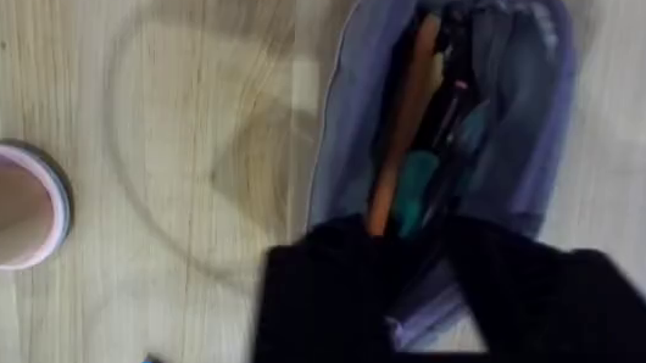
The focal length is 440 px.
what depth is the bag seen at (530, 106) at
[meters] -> 0.189 m
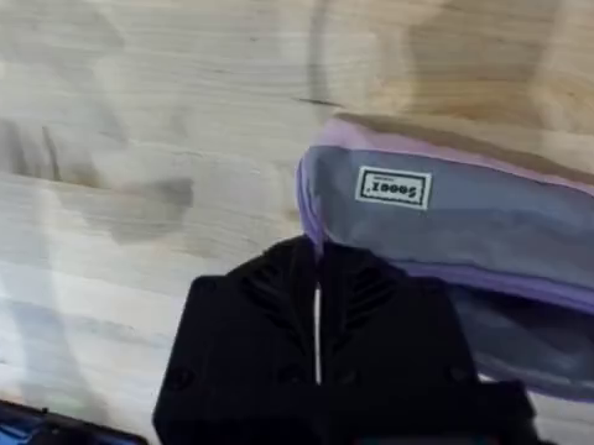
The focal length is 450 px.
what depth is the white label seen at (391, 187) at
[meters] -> 0.243 m
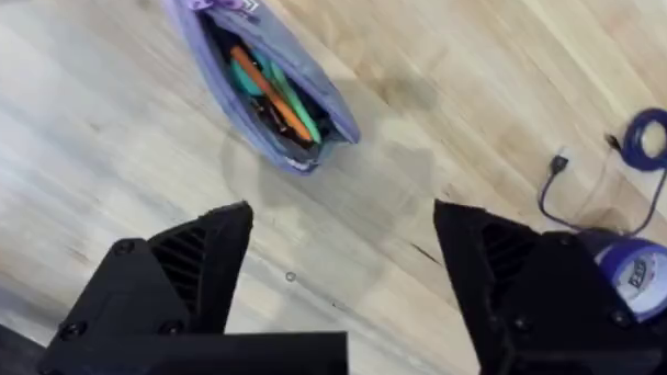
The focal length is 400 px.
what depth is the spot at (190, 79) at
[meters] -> 0.404 m
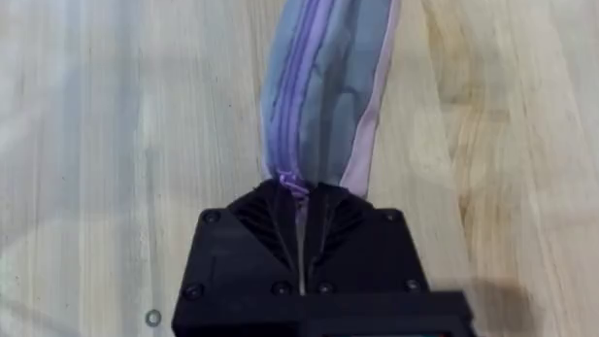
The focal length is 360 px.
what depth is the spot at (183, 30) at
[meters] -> 0.291 m
